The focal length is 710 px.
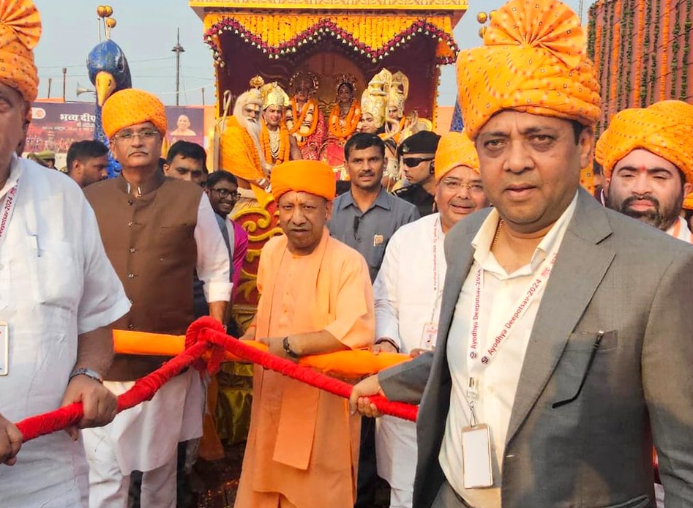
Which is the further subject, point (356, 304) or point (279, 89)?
point (279, 89)

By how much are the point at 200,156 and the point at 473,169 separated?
257 centimetres

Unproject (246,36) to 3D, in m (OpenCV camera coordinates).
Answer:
(-1.78, -3.83, 12.79)

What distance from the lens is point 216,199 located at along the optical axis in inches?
222

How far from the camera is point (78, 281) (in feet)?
6.47

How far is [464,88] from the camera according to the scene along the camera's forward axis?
1.82 m

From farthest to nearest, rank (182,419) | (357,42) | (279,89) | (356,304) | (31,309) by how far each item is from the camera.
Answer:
(357,42) → (279,89) → (182,419) → (356,304) → (31,309)

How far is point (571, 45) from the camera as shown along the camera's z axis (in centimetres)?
171

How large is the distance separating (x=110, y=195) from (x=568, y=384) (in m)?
2.74

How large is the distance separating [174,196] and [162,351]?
32.5 inches

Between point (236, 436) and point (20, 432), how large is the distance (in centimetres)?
384

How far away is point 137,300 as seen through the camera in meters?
3.51

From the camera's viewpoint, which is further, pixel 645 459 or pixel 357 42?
pixel 357 42

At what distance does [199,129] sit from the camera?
100 ft

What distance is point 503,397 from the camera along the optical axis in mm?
1620

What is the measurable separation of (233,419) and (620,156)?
3.61m

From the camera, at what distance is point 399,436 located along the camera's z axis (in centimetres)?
310

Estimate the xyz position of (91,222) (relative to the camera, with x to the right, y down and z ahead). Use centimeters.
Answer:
(-78, -10, 215)

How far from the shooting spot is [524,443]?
1.51 metres

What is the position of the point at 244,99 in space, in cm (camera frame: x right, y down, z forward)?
(-128, -193, 899)

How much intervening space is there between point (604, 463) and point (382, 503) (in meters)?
3.33

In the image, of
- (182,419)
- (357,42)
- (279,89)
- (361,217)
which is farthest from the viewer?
(357,42)

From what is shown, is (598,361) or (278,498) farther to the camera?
(278,498)
